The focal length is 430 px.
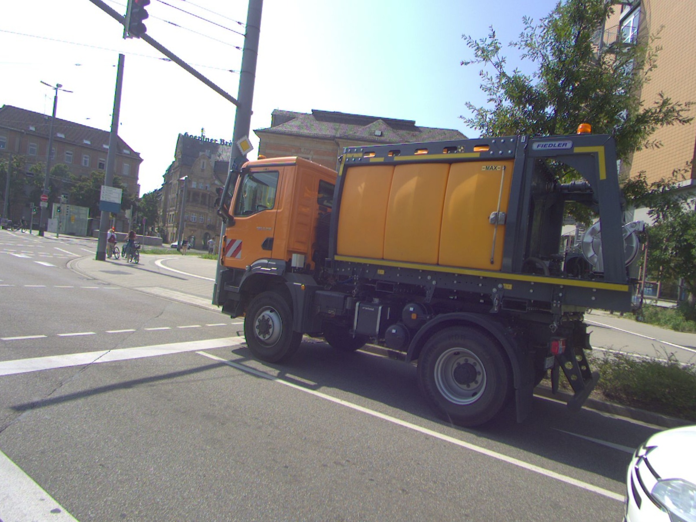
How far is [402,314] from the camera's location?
17.7 feet

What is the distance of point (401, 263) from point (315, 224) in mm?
2129

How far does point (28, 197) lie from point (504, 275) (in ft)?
304

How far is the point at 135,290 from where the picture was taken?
13.5 meters

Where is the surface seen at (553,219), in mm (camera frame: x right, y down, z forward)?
(2996, -581, 6156)

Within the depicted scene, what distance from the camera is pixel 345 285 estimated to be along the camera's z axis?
613cm

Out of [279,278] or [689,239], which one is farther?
[689,239]

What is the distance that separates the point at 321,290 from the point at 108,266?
57.0 feet

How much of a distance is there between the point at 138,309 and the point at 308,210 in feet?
17.9

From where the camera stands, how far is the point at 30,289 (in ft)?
35.5

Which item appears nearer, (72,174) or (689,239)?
(689,239)

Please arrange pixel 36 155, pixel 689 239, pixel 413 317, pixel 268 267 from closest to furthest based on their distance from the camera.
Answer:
pixel 413 317, pixel 268 267, pixel 689 239, pixel 36 155

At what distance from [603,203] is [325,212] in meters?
3.99

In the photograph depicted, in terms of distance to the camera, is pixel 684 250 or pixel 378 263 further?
pixel 684 250

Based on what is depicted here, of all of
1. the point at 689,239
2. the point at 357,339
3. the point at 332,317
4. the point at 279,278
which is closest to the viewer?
the point at 332,317

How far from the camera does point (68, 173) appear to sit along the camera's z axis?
73382 millimetres

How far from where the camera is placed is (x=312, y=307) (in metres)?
5.97

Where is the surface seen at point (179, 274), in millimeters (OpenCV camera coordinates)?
(-7614, 583, 19807)

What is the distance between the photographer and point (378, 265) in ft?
17.8

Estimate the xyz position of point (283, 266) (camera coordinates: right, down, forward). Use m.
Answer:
(-0.92, 0.08, 6.22)

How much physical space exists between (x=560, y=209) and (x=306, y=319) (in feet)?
13.1

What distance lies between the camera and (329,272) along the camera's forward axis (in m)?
7.09

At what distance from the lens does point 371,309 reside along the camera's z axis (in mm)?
5570
